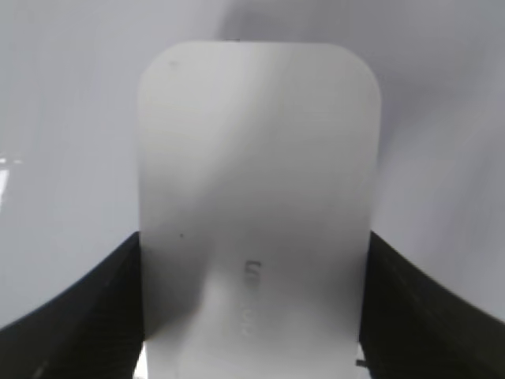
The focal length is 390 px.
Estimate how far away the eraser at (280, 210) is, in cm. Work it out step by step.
Physical size ≈ 6.1 cm
Opposite edges: (140, 210), (370, 210)
Size in pixels = 370 - 140 = 230 px
Depth = focal length × physical size / size in pixels = 390 × 6.1 / 230 = 10.3 cm
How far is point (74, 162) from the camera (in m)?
0.19
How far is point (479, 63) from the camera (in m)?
0.17
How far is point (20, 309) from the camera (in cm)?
20.4
